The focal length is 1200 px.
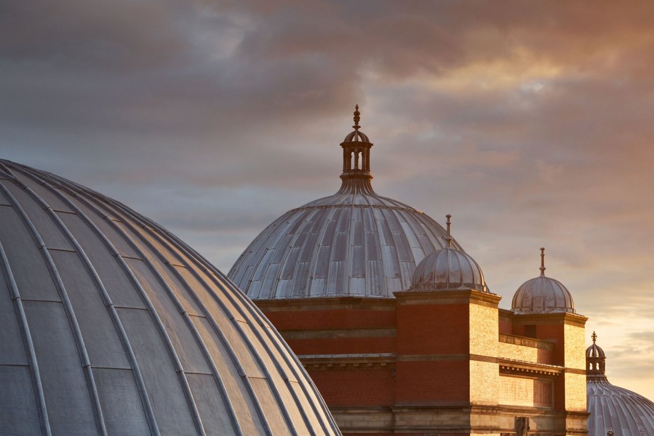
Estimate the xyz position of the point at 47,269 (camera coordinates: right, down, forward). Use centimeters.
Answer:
(-390, 73, 1714)

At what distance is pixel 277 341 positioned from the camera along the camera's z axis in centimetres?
2009

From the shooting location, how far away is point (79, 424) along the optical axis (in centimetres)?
1542

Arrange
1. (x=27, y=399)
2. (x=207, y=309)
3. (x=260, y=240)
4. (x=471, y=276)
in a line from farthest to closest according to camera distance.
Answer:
1. (x=260, y=240)
2. (x=471, y=276)
3. (x=207, y=309)
4. (x=27, y=399)

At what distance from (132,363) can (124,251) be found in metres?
2.63

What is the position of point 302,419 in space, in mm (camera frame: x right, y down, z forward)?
(-372, 3091, 18407)

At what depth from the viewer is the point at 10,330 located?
629 inches

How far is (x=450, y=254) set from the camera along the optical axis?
40.9 m

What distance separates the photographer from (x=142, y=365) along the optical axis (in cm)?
1659

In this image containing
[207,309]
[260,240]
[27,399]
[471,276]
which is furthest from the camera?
[260,240]

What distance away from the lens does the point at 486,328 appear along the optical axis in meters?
40.5

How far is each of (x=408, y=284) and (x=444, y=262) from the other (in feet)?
18.8

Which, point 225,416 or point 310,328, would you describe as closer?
point 225,416

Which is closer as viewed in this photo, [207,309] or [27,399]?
[27,399]

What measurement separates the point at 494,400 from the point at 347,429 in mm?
5152

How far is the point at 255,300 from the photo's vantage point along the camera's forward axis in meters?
45.3

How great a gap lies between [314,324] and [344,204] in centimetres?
876

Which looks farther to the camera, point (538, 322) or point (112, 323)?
point (538, 322)

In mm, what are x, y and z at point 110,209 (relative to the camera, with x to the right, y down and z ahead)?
(-3588, -135, 20375)

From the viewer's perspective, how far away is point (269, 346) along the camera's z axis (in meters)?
19.4

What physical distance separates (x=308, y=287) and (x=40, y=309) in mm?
29990

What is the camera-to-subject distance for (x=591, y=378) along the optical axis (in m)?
67.3

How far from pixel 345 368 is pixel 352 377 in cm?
41
